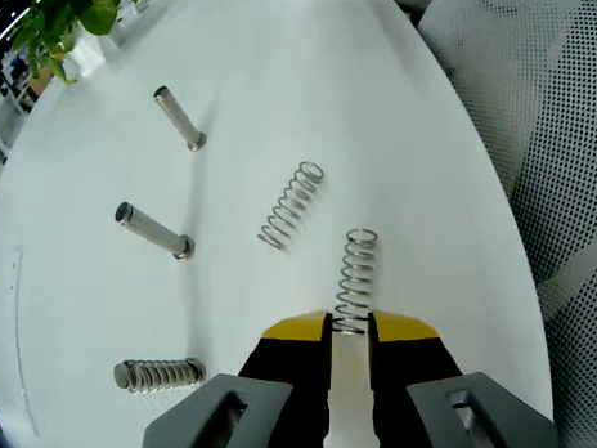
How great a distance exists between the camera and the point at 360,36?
21.7cm

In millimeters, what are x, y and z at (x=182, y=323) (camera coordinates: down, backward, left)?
(62, -151, 74)

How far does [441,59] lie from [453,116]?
8.9cm

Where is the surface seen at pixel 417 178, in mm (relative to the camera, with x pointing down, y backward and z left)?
(-27, -151, -71)

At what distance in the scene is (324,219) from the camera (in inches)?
6.09

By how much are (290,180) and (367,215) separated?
0.053m

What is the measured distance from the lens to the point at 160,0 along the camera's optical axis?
1.711 ft

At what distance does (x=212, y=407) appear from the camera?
0.054 meters

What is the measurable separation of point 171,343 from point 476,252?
18.8 centimetres

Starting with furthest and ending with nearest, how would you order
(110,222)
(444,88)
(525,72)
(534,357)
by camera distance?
(110,222) → (444,88) → (525,72) → (534,357)

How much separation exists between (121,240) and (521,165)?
308 mm

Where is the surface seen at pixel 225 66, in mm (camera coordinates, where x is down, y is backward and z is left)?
(-159, -242, 82)

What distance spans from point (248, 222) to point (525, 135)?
200 millimetres

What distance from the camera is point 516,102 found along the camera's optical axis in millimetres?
136

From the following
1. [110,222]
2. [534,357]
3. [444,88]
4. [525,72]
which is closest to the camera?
[534,357]

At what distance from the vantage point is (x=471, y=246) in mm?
128

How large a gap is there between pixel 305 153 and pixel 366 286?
93mm

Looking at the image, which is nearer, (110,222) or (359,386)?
(359,386)

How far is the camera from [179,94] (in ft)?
0.791

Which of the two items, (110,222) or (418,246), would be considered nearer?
(418,246)

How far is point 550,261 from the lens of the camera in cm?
11.9

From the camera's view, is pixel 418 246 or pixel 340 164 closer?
pixel 418 246

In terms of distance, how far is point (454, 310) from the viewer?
0.389 feet
